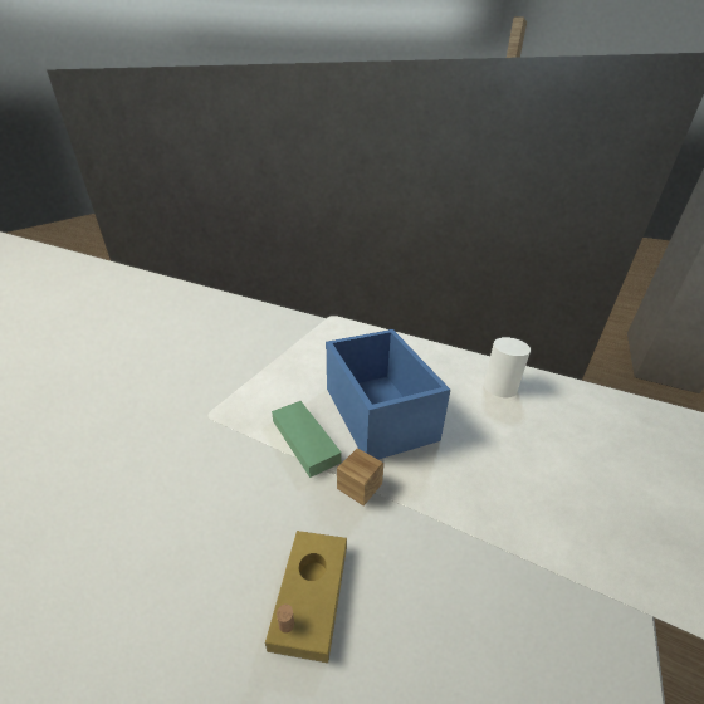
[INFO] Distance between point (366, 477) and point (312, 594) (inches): 4
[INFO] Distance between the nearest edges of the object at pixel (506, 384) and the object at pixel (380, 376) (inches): 4
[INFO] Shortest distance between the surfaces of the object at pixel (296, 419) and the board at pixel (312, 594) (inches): 2
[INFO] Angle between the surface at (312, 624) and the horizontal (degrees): 0
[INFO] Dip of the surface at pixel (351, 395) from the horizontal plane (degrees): 89
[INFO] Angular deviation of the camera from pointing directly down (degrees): 57
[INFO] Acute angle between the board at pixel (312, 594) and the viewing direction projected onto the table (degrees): 8
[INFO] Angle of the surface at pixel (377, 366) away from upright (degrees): 0
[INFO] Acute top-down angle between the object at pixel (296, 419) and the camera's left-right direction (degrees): 58
